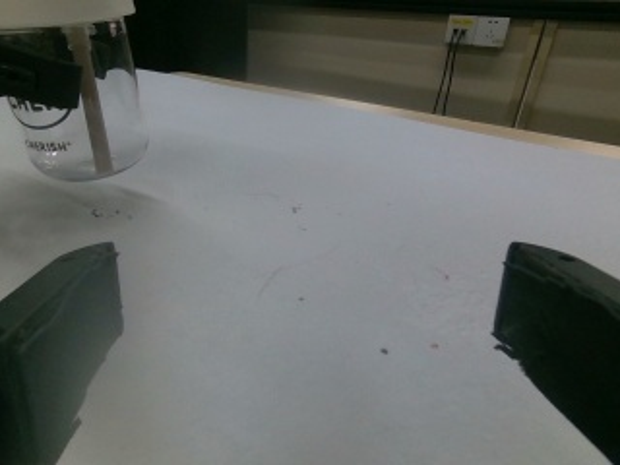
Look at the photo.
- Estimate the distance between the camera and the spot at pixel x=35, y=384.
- 5.8 centimeters.
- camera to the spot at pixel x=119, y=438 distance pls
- 14.0 centimeters.
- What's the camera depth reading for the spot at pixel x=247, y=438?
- 14.5 centimeters.
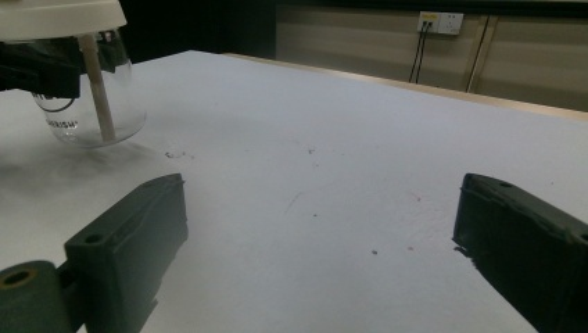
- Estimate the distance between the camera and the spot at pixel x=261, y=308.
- 14.9 centimeters.
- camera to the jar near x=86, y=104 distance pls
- 21.9 centimeters.
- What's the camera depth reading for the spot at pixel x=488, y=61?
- 127.6 centimeters.
